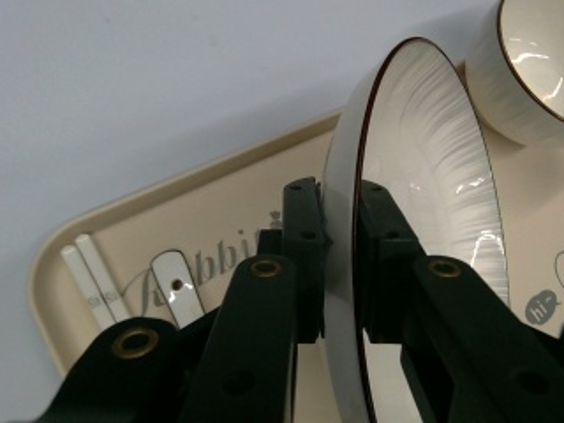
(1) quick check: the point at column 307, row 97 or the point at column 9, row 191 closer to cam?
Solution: The point at column 9, row 191.
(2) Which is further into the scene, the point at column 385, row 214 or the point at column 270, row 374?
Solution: The point at column 385, row 214.
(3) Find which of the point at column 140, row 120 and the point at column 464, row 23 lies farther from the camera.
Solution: The point at column 464, row 23.
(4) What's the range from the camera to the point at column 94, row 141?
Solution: 21.9 cm.
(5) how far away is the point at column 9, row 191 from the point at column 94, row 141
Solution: 4.8 cm.
